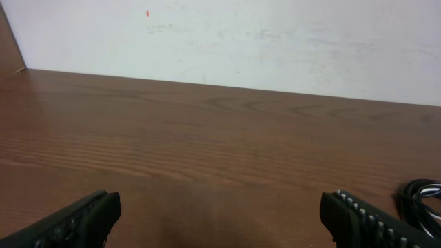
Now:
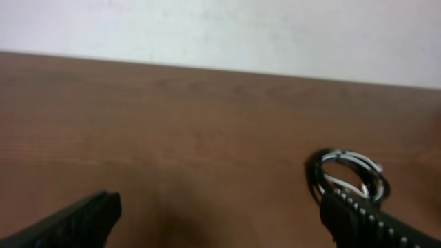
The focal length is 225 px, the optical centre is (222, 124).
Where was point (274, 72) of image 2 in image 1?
[334, 95]
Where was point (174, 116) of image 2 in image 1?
[227, 134]
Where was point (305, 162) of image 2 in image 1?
[393, 194]
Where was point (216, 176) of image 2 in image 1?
[278, 201]
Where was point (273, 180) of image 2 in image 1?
hidden
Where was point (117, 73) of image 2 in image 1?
[171, 93]
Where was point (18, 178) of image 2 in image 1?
[67, 183]
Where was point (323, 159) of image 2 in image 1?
[421, 192]
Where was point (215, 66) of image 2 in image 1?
[268, 88]
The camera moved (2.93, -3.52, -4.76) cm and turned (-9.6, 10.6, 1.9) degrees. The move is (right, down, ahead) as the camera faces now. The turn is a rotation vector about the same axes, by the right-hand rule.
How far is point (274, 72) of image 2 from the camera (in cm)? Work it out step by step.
In image 1: (334, 95)
Lens distortion: small
Corrected for the turn = (334, 95) rotated by (9.6, -10.6, -1.9) degrees = (287, 56)
Disparity in y = 56 - 72 = -16 px
Pixels from centre = 56 - 124 = -68 px
Depth = (focal length × move down - pixels from centre × move ahead) / disparity = (225 × (-3.52) - (-68) × (-4.76)) / (-16) = (-792 - 323.68) / (-16) = -1115.68 / (-16) = 69.7 cm
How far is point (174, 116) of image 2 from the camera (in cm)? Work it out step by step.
In image 1: (227, 134)
Lens distortion: small
Corrected for the turn = (227, 134) rotated by (9.6, -10.6, -1.9) degrees = (185, 96)
Disparity in y = 96 - 116 = -20 px
Pixels from centre = 96 - 124 = -28 px
Depth = (focal length × move down - pixels from centre × move ahead) / disparity = (225 × (-3.52) - (-28) × (-4.76)) / (-20) = (-792 - 133.28) / (-20) = -925.28 / (-20) = 46.3 cm
